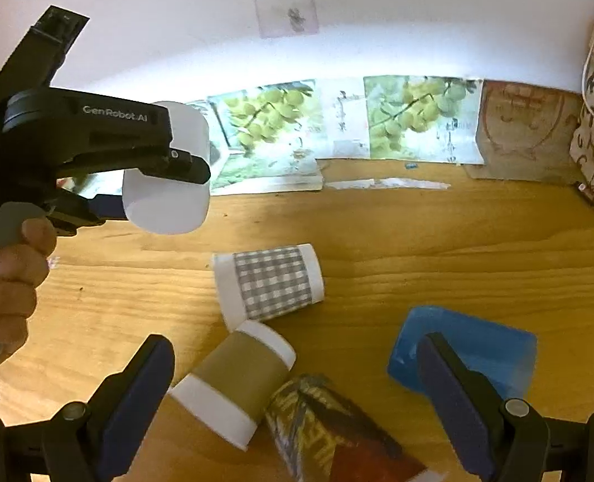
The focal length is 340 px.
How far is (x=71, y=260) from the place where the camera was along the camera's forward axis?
0.423m

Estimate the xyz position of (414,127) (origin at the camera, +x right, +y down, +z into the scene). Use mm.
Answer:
(158, -153, 430)

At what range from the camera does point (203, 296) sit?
13.34 inches

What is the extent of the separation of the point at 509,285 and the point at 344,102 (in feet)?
0.968

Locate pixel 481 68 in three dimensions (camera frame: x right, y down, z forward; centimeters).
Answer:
(22.6, -21.3, 34.1)

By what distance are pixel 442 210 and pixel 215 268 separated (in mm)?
247

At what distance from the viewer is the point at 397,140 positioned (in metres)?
0.445

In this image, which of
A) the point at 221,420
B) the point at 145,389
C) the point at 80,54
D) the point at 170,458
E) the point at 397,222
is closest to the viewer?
the point at 145,389

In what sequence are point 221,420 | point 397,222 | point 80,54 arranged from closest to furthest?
point 221,420 → point 397,222 → point 80,54

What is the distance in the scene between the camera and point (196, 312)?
32.7cm

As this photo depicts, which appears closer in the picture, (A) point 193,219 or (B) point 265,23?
(A) point 193,219

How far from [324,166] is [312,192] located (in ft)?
0.169

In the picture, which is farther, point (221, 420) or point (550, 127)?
point (550, 127)

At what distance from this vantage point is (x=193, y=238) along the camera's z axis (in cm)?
39.9

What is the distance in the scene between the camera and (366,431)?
6.86 inches

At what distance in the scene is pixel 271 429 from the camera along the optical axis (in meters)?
0.199

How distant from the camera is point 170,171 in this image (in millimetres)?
185

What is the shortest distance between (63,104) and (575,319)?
15.54 inches

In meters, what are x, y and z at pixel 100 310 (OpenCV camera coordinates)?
(-0.229, 0.081, 0.351)

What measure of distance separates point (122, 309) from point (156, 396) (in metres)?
0.295

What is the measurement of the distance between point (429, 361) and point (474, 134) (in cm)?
41.5

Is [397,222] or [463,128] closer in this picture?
[397,222]

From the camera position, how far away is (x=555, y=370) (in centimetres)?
21.4
